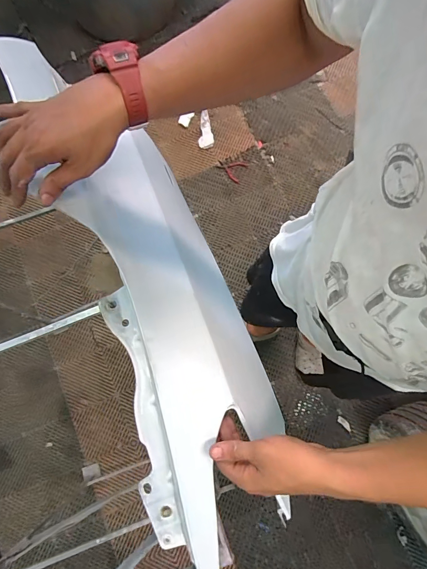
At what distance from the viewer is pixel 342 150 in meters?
1.586

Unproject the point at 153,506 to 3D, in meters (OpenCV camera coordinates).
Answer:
(-0.073, 0.267, 0.391)

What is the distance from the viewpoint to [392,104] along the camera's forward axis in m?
0.248

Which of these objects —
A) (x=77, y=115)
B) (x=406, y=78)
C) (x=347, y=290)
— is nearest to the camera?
(x=406, y=78)

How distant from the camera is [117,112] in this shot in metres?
0.340

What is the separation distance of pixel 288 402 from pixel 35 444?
1017 millimetres

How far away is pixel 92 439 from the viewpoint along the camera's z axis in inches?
51.13

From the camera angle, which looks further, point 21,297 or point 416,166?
point 21,297

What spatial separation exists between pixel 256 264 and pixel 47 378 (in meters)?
1.090

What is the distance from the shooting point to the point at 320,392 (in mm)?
1350

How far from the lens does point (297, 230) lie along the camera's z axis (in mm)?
575

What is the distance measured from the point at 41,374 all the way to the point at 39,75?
120.0 centimetres

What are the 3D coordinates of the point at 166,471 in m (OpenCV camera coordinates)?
(-0.058, 0.227, 0.396)

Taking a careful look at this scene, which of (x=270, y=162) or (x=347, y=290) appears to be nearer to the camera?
(x=347, y=290)

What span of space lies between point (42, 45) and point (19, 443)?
5.853 feet

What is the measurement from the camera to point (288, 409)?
52.83 inches

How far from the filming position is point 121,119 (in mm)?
346

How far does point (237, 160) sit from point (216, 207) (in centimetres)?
25.5

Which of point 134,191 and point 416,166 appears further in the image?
point 134,191

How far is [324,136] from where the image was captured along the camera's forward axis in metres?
1.598

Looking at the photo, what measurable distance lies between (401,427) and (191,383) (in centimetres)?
86.8

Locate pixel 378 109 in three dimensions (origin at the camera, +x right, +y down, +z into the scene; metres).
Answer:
(0.124, -0.132, 0.263)

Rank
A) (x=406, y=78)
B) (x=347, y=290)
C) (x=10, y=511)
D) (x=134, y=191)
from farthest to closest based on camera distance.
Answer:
(x=10, y=511) > (x=134, y=191) > (x=347, y=290) > (x=406, y=78)
